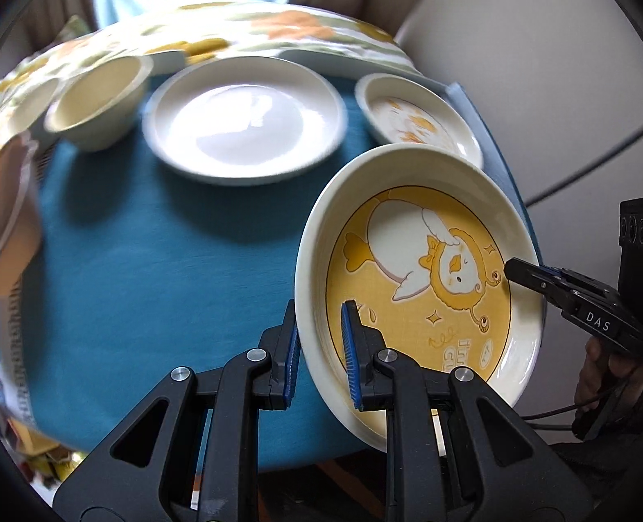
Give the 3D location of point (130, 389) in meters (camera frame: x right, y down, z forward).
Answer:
(-0.138, 0.097, 0.126)

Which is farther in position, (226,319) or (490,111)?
(490,111)

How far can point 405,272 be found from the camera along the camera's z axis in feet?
0.46

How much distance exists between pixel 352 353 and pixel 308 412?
11.3 cm

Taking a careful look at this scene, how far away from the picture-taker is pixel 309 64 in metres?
0.26

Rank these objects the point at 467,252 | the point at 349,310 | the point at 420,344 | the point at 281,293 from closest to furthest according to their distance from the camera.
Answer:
1. the point at 349,310
2. the point at 420,344
3. the point at 467,252
4. the point at 281,293

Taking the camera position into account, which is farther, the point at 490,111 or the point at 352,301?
the point at 490,111

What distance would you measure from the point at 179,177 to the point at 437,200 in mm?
206

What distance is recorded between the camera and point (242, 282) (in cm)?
17.7

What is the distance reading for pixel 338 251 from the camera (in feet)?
0.44

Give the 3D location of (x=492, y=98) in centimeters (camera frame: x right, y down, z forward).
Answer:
(54.6, -50.2, 53.5)

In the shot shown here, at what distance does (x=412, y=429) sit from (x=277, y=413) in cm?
13.5

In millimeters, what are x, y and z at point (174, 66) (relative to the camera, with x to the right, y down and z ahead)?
(-187, -240, 205)

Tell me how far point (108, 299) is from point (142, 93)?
18.1 cm

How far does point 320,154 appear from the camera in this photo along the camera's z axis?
0.20 m

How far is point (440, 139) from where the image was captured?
28.7 centimetres

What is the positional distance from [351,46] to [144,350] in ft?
3.20

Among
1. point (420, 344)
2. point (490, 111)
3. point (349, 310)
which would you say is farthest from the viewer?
point (490, 111)

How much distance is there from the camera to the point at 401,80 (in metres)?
0.28

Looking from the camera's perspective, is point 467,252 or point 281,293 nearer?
point 467,252

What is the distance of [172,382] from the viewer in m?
0.06

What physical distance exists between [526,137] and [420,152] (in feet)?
2.18

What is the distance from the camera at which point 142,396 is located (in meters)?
0.13
